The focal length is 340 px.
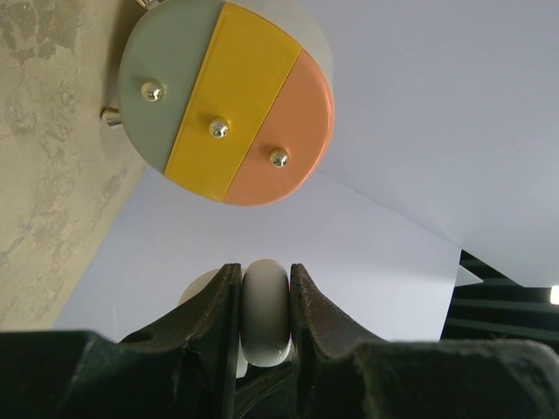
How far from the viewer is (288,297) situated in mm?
128

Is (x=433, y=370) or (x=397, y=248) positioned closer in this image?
(x=433, y=370)

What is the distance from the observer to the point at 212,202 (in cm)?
81.8

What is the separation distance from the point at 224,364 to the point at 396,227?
0.970 m

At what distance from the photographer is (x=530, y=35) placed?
437 millimetres

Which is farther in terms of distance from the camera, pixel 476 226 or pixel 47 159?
pixel 476 226

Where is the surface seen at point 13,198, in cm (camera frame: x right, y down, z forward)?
(-25.3, -1.3, 31.4)

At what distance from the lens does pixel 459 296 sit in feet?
8.045

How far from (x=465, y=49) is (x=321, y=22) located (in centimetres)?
21.4

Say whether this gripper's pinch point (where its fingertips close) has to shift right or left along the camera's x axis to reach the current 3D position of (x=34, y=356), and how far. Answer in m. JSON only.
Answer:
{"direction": "left", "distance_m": 0.016}

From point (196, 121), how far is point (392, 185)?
0.633 m

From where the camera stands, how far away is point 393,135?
704 millimetres

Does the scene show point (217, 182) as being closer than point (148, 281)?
Yes

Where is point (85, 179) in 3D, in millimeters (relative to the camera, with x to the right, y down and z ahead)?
(-270, -45, 458)

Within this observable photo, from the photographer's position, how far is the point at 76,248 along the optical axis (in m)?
0.563

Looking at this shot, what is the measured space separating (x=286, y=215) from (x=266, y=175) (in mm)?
473

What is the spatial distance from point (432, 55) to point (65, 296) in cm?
76.5

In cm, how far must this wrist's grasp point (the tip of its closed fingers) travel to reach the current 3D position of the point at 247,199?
29.7

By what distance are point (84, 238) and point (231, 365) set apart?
1.871 ft

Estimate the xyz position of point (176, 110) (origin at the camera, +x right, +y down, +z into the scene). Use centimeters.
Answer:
(-11.7, -11.1, 36.8)

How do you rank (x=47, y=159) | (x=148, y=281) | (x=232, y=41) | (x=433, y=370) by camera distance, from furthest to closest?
1. (x=148, y=281)
2. (x=47, y=159)
3. (x=232, y=41)
4. (x=433, y=370)

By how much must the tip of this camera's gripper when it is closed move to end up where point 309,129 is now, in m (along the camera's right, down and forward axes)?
(0.036, -0.114, 0.219)

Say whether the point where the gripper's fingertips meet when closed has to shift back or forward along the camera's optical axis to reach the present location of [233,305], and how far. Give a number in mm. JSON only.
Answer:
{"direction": "back", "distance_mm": 37}

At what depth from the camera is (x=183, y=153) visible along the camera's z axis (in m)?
0.402

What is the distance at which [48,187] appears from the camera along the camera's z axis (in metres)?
0.369

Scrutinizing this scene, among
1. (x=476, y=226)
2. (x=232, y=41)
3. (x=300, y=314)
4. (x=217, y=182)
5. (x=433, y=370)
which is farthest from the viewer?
(x=476, y=226)

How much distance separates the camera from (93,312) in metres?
0.687
